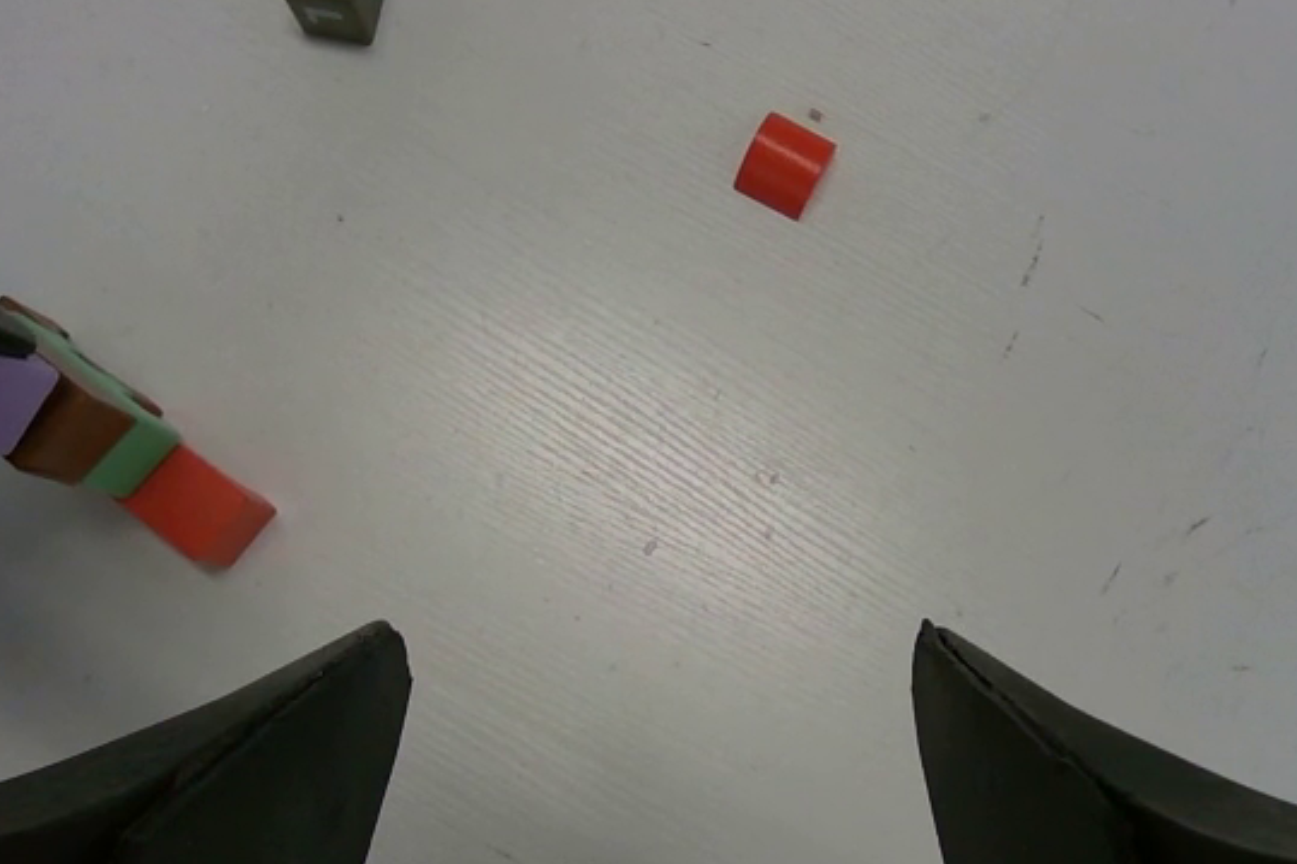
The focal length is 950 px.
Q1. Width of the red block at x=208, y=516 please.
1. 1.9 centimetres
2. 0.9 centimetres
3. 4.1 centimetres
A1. 3

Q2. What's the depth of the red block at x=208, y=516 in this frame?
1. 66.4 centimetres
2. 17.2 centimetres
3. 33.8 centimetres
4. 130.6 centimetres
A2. 3

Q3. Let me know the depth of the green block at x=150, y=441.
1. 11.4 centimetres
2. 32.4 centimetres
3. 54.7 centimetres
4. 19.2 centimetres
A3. 2

